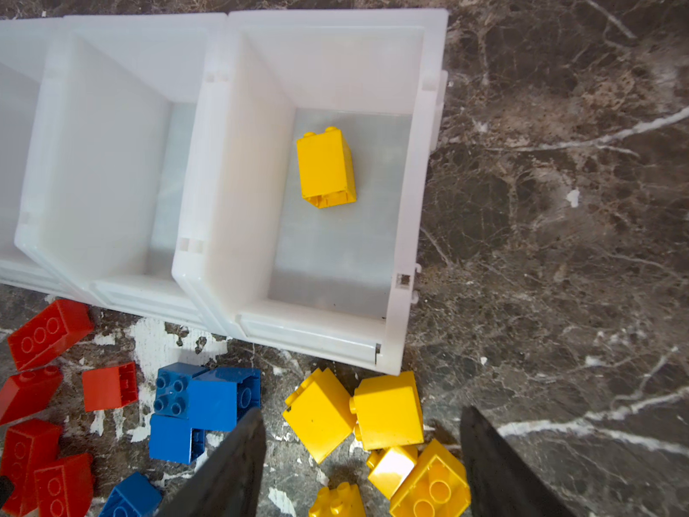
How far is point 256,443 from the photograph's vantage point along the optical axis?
0.088m

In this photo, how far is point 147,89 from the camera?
24.4cm

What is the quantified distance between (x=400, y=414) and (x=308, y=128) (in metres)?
0.204

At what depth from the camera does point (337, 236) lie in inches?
8.81

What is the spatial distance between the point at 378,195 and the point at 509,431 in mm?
177

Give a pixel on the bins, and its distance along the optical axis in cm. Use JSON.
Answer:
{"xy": [236, 148], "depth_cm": 17.3}

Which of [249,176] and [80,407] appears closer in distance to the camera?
[249,176]

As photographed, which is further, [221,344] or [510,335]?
[221,344]

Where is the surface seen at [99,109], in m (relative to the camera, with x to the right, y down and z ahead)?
(-0.171, -0.098, 0.215)

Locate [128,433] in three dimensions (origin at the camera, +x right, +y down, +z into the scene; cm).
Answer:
(-18.9, 14.4, 26.7)

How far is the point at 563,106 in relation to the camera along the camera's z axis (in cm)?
19.0

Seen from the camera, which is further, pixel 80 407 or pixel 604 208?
pixel 80 407

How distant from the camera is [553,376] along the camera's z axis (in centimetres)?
18.4

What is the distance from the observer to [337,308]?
0.221 metres

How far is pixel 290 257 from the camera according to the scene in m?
0.232

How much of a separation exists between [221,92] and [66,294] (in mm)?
210

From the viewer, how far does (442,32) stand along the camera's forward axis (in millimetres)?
136

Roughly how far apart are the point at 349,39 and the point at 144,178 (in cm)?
20.2
